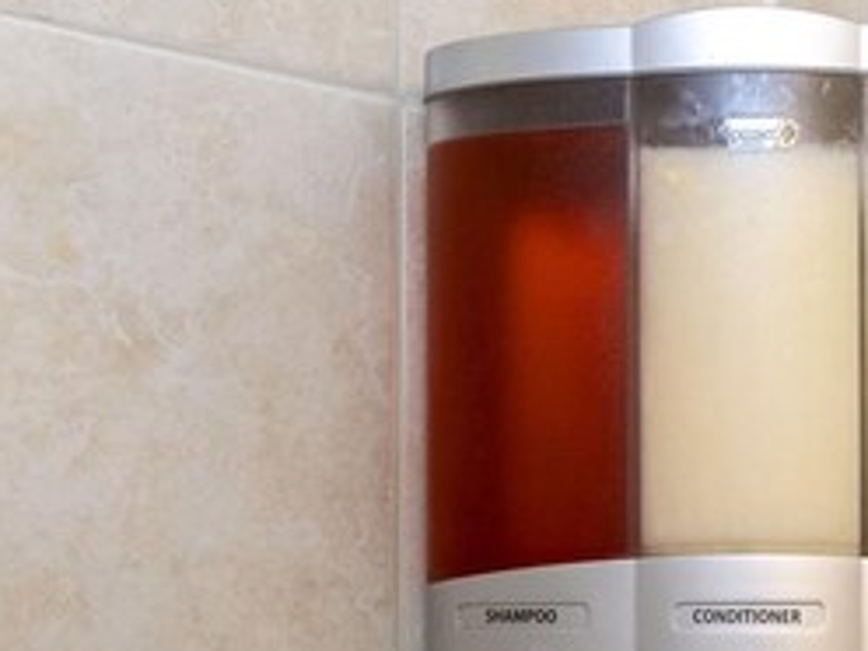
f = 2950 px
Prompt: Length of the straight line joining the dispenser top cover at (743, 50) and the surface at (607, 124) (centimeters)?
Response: 4.8

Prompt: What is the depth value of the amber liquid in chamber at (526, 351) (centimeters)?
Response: 92.1

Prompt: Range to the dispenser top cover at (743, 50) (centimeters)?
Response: 90.2

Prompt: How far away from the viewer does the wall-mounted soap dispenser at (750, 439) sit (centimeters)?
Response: 90.2

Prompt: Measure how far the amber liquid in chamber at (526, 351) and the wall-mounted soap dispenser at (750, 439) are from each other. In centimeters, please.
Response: 7.8

